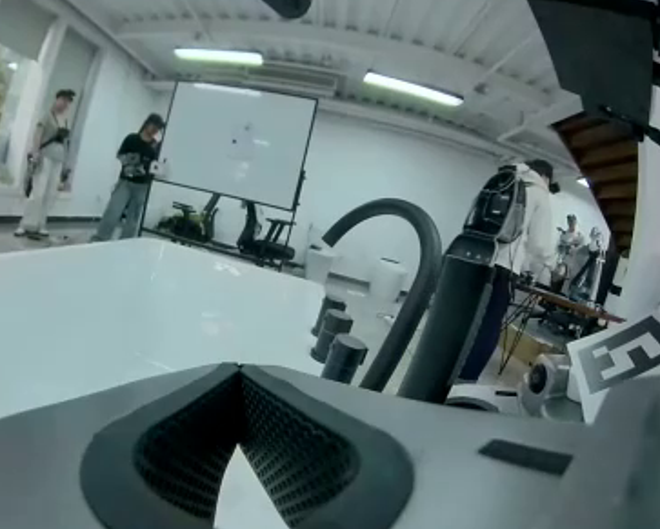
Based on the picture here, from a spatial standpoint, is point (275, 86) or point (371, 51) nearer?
point (371, 51)

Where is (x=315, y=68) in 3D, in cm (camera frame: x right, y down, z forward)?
(-3.1, -235.9, 290.3)

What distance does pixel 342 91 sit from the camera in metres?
3.75

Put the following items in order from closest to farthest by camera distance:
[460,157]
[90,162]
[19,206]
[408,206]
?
1. [408,206]
2. [19,206]
3. [90,162]
4. [460,157]

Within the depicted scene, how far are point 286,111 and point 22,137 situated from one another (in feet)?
9.48

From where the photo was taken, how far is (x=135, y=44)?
7.722 ft

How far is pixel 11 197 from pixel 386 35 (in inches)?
173.21

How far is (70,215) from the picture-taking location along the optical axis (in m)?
2.49

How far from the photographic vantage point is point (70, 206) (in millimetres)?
2442

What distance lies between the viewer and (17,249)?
4.145ft

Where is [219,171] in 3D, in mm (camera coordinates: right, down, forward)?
(-798, -697, 1846)

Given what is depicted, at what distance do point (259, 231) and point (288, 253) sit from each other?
0.41m

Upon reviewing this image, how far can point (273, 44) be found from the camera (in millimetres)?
2689

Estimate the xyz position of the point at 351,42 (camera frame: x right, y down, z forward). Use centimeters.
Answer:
(37.8, -220.6, 236.8)

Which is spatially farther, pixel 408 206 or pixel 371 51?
pixel 371 51

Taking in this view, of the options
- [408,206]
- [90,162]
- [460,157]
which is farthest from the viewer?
[460,157]

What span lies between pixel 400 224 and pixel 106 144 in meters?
4.54

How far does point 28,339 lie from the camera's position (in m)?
0.36

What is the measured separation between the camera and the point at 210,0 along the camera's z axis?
6.101 feet

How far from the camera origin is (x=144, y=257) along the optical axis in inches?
31.38

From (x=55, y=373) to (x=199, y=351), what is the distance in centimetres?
51.4

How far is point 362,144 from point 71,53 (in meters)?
4.17

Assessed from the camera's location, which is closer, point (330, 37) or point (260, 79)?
point (330, 37)
